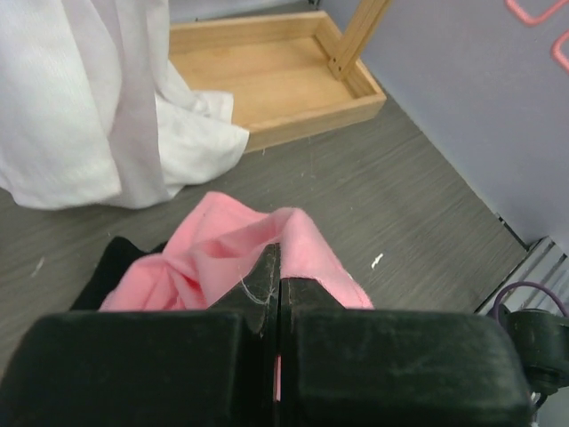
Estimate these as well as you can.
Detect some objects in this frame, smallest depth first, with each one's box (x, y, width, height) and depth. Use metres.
- white cloth: [0, 0, 248, 209]; 0.135 m
- black cloth: [69, 237, 97, 73]; 0.348 m
- wooden rack: [170, 0, 220, 151]; 0.651 m

